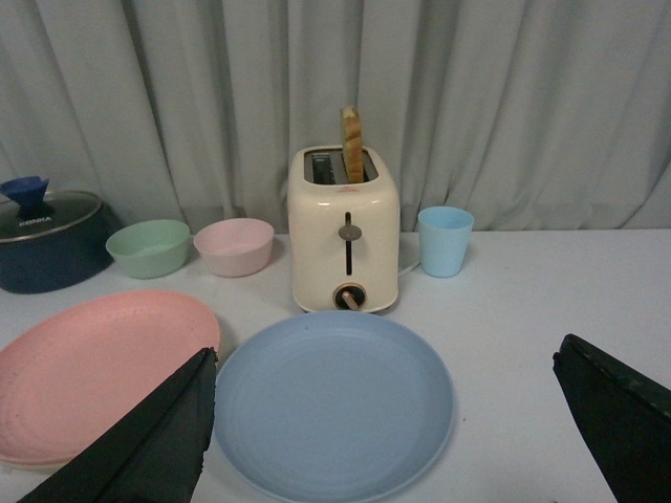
- Looking at the photo, should the gripper move up or down to decrease its distance from the blue plate at [333, 409]?
- Down.
- Should the robot move its gripper left or right to get away from the blue plate at [333, 409]?
- Right.
- Using the toaster as the anchor, which vertical direction in the image is the blue plate at [333, 409]? Answer up or down.
- Down.
- Would a 4 in advance along the gripper axis move the fingertips beyond the level of the blue plate at [333, 409]?
- No.
